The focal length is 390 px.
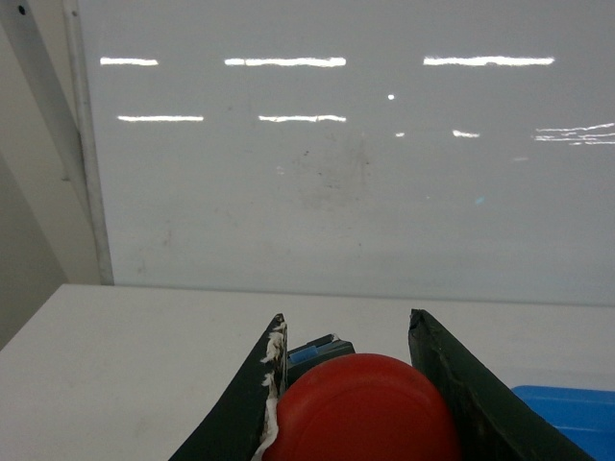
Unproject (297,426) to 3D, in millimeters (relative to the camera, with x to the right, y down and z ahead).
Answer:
(-4, 31, 66)

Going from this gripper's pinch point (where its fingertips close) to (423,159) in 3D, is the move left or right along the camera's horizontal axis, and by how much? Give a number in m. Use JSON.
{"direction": "right", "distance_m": 0.122}

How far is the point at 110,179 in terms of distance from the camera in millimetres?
523

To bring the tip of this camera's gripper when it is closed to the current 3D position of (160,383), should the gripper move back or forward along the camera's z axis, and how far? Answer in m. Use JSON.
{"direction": "forward", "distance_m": 0.321}

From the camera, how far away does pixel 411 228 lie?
513 millimetres

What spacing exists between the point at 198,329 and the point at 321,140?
0.284m

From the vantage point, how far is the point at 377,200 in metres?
0.504

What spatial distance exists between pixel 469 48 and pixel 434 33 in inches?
1.70

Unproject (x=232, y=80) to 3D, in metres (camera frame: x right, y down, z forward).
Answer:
(-0.105, -0.197, 0.473)

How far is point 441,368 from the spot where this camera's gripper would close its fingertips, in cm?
2.7

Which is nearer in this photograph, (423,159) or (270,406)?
(270,406)

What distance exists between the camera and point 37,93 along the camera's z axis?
475 mm

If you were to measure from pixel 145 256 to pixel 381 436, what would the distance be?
550 mm

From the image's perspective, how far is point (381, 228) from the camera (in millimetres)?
516

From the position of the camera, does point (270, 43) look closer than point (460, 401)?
No

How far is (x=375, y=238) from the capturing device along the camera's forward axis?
521 mm

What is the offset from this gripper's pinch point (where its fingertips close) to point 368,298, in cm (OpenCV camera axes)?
(6.1, 5.5, 43.7)

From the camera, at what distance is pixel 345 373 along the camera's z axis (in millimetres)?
72

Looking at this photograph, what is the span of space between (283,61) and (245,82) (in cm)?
5.3

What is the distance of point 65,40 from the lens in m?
0.490

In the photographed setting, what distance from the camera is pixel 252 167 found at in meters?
0.504

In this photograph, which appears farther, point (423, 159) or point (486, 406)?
point (423, 159)

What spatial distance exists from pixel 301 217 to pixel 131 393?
0.927 ft

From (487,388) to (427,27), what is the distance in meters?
0.466

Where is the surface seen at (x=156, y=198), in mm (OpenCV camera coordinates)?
(-219, -59, 525)
